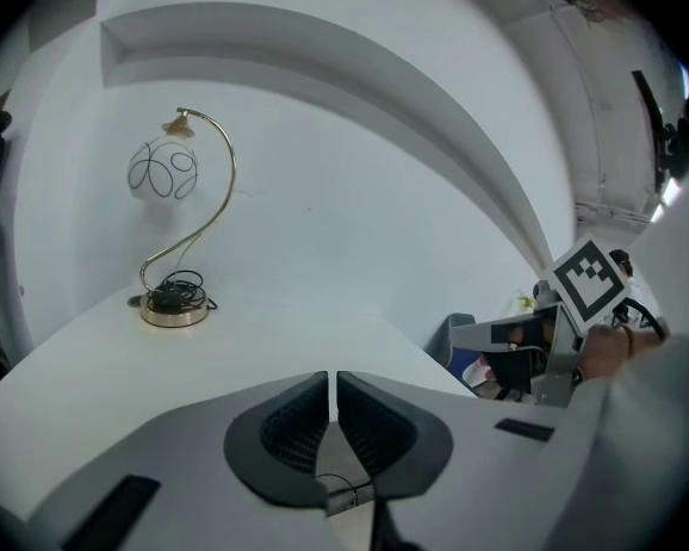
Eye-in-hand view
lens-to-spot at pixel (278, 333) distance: 36.2 cm
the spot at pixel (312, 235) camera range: 47.4 cm
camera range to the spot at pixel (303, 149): 40.5 cm
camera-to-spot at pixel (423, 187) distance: 56.6 cm
